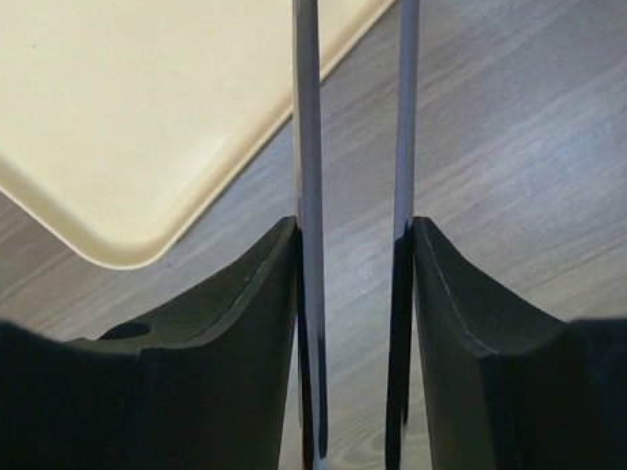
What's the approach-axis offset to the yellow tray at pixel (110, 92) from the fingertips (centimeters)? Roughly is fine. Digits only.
12
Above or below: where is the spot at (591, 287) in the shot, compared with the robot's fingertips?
below
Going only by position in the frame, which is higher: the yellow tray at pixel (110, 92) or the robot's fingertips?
the yellow tray at pixel (110, 92)
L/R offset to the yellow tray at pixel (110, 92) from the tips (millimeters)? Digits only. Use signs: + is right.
-127
